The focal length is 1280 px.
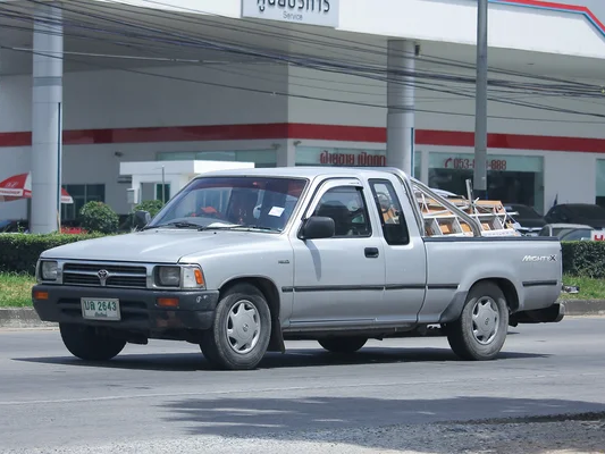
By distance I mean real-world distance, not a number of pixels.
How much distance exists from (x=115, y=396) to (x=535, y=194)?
4299cm

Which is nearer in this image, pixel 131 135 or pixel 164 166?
pixel 164 166

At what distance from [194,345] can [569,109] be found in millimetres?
38249

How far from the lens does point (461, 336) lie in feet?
41.4

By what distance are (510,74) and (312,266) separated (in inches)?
1419

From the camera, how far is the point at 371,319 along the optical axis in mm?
11794

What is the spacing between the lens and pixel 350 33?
36.8 metres

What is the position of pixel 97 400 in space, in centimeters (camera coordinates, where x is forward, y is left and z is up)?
(903, 145, -122)

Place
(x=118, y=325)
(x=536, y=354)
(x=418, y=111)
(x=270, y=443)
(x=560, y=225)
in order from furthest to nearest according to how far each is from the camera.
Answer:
1. (x=418, y=111)
2. (x=560, y=225)
3. (x=536, y=354)
4. (x=118, y=325)
5. (x=270, y=443)

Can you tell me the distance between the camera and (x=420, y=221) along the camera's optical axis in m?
12.3

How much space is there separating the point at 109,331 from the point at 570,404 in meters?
3.95

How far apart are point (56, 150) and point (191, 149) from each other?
41.5 feet

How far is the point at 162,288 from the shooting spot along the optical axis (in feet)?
34.3

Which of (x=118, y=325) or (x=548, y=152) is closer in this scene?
(x=118, y=325)

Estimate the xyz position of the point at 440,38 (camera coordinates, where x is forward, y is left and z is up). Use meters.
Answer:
(38.03, -4.10, 5.59)

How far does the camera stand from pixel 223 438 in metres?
7.56

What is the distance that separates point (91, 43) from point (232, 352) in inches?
1138

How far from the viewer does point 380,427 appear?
8.11 metres

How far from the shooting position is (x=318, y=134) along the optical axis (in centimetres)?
4344

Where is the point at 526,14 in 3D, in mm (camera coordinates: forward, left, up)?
(39803, -6922, 6588)

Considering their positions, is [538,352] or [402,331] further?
[538,352]

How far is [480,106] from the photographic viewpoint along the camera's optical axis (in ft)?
89.9

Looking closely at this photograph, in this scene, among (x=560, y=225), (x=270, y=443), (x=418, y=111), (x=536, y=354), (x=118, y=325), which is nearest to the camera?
(x=270, y=443)
